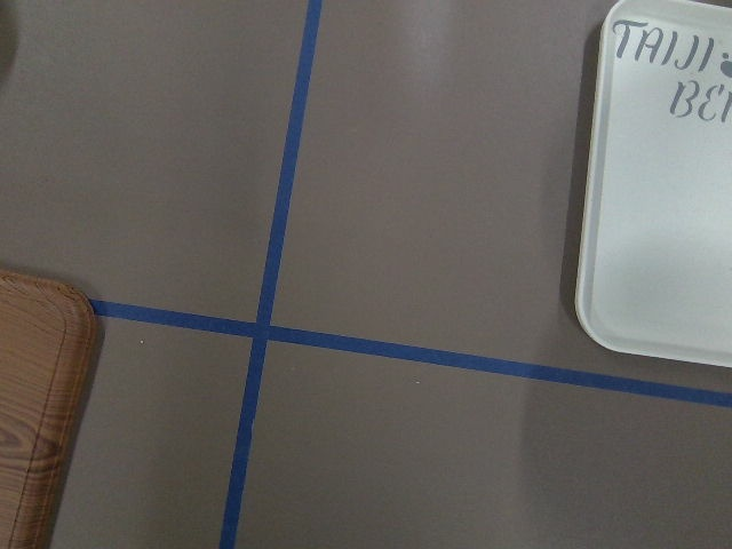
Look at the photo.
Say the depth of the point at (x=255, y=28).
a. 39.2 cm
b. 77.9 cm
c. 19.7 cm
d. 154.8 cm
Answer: a
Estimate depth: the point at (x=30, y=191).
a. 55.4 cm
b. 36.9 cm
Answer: b
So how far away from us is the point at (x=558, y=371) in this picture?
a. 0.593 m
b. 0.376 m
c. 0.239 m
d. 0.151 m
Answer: b
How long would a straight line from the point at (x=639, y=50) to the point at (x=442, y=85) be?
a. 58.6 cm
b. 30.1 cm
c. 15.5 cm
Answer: c
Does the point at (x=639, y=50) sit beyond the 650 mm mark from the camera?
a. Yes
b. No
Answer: b
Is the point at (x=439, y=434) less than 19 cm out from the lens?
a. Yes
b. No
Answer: b
